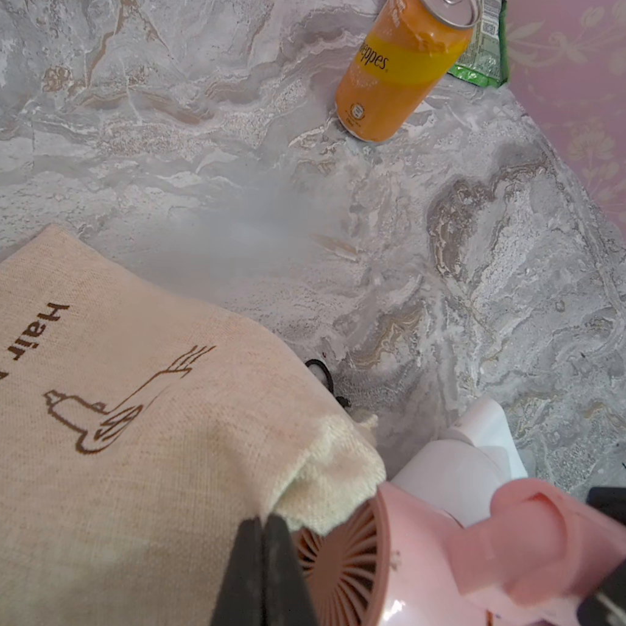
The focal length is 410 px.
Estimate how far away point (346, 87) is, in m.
0.347
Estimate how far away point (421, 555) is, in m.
0.123
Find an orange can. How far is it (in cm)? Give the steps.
Location: (424, 26)
Edge pixels: (373, 26), (439, 80)
Apparent span = sqrt((439 - 373)^2 + (80 - 26)^2) = 85 px
Actual span: about 6.1 cm
Depth = focal length * actual span / apparent span = 410 * 6.1 / 85 = 29.4 cm
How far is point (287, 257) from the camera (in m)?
0.321
